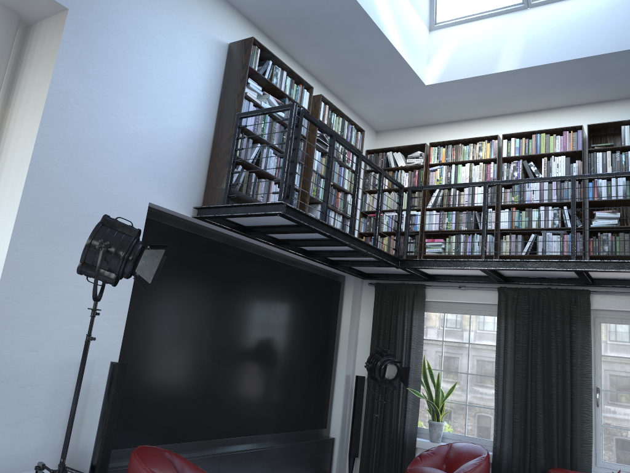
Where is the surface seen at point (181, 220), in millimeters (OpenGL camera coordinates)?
(-1150, -48, -4705)

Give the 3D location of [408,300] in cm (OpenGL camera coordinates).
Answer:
(115, -105, -668)

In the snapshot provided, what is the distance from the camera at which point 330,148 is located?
4853 millimetres

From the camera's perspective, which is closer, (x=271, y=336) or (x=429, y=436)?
(x=271, y=336)

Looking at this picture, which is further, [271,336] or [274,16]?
[271,336]

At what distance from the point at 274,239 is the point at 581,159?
11.6ft

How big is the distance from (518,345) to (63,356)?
4.47m

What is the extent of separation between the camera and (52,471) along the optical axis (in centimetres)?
298

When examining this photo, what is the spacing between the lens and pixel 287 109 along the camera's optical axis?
4.43m

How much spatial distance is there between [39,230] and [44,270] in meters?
0.26

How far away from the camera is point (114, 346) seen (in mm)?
3957

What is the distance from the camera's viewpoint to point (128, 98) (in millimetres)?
4150

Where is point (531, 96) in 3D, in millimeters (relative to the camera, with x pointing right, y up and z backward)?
(2470, 1349, -6226)

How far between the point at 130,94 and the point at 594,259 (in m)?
4.80

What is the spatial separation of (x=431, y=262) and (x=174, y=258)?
2.69 metres

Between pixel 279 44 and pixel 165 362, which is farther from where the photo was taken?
pixel 279 44

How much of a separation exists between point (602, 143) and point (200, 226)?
14.0 feet

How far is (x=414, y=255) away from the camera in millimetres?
6621

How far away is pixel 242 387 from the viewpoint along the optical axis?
529 centimetres

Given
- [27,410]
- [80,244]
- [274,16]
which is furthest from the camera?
[274,16]

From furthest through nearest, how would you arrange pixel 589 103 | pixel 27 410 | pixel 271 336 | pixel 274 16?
pixel 589 103 > pixel 271 336 > pixel 274 16 > pixel 27 410

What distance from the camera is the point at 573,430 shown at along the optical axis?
5.42m

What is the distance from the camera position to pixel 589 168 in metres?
5.81
